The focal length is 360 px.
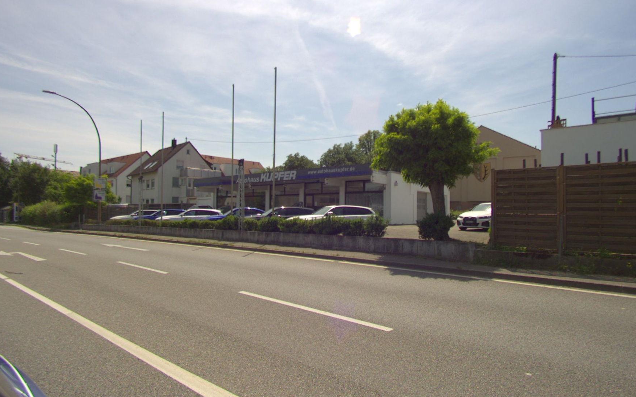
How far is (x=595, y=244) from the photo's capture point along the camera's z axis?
7.37 meters

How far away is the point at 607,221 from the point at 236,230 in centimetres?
1260

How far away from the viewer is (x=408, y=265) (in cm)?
867

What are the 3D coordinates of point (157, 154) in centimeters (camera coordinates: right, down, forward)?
(-2718, -720, 6070)

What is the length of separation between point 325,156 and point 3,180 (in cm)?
5582

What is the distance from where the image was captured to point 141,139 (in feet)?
78.1

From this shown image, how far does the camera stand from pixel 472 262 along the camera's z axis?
864 cm

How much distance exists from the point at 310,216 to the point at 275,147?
10.8ft

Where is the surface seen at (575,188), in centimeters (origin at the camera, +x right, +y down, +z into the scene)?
(533, -19, 764)

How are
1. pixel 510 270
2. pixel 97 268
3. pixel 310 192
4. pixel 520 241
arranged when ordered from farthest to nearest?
pixel 310 192 → pixel 97 268 → pixel 520 241 → pixel 510 270

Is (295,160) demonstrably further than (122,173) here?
No

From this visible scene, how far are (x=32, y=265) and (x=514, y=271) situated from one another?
12250 millimetres

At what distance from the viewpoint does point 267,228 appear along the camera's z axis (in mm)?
14378

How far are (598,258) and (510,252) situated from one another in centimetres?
152

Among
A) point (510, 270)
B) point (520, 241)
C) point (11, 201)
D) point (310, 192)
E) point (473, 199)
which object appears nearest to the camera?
point (510, 270)

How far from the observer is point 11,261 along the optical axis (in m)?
10.9

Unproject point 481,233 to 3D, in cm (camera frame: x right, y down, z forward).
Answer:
(782, 163, 1748)

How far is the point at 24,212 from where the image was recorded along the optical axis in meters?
47.9

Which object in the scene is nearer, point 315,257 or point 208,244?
point 315,257

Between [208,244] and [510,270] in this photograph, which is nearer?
[510,270]

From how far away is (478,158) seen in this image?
10219 millimetres

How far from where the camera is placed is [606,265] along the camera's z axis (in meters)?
7.04

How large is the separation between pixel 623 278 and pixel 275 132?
39.4ft
